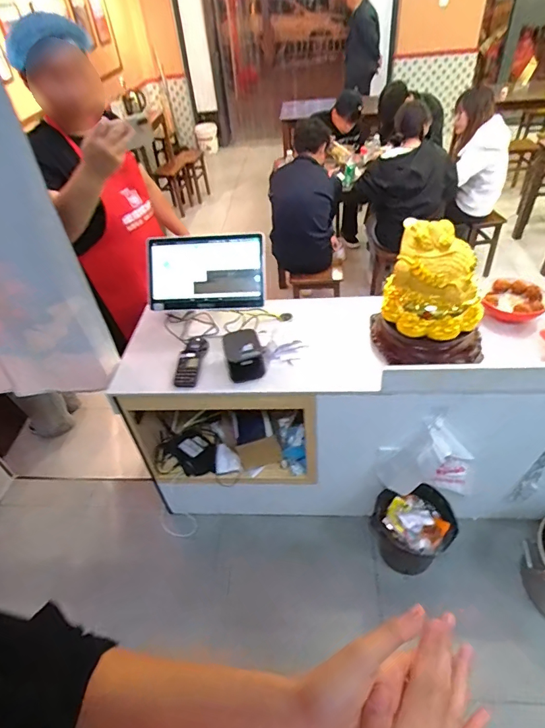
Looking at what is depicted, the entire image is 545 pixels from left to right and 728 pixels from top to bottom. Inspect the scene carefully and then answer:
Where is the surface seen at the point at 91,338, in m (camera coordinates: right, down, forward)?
(-0.554, -0.078, 1.308)

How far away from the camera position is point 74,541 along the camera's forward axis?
68.49 inches

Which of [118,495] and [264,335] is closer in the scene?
[264,335]

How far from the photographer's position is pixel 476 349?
1.240 meters

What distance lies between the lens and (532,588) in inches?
56.34

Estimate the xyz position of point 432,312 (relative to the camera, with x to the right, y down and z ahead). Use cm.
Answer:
(43.8, -14.0, 117.2)

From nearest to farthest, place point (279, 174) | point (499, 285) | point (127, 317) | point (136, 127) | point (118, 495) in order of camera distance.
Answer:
point (136, 127)
point (499, 285)
point (127, 317)
point (118, 495)
point (279, 174)

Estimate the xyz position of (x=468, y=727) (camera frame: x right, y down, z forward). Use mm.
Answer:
(183, 339, 399)

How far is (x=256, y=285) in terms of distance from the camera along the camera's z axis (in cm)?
134.4

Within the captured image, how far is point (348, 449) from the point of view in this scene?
1.436 meters

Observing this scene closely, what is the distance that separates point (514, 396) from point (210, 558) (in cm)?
126.5

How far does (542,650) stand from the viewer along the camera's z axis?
4.496 feet

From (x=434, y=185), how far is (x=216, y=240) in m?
1.564

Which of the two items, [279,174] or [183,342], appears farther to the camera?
[279,174]

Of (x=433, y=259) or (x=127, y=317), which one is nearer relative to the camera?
(x=433, y=259)

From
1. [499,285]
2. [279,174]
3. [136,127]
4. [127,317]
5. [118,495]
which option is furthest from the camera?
[279,174]

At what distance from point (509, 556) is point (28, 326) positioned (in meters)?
1.765

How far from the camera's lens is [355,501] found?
1583 mm

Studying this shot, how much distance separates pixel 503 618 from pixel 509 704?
0.892 ft

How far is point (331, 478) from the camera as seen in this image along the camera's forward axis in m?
1.566

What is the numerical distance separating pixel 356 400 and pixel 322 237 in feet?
4.548

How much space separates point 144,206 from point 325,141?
1297mm

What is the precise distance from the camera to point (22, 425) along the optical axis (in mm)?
2399
